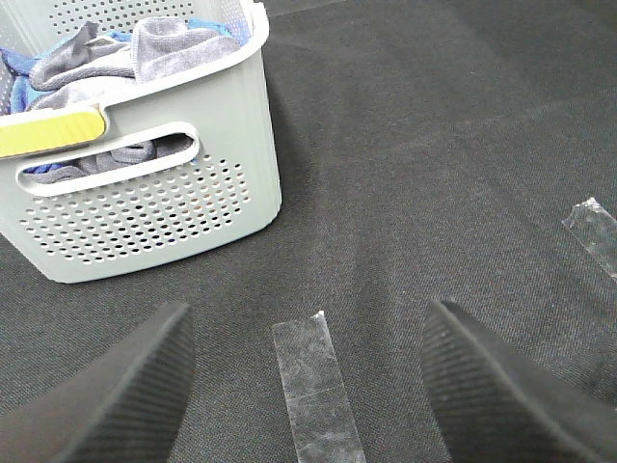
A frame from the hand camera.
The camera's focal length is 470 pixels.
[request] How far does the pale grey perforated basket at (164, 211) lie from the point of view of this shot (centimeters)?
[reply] That's 38.3 cm.
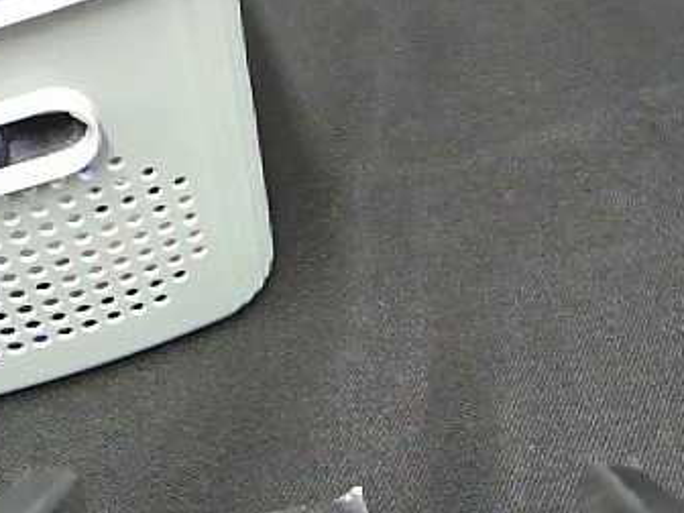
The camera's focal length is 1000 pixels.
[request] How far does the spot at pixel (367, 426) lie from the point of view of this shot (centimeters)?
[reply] That's 41.2 cm.
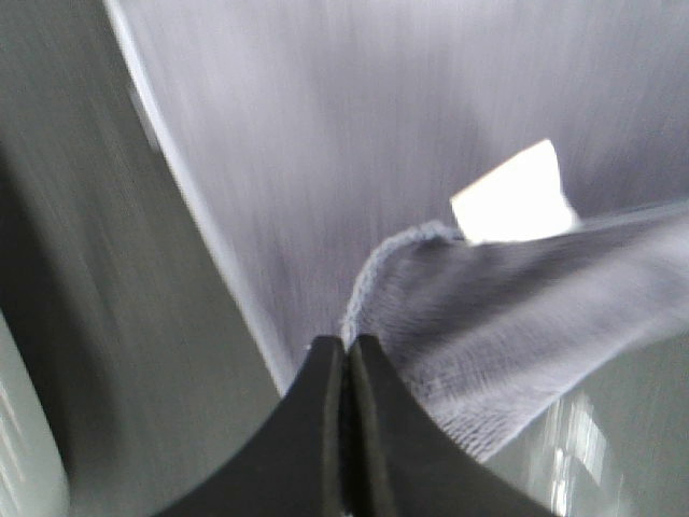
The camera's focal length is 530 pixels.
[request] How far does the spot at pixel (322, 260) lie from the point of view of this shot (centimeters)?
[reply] That's 28.4 cm.
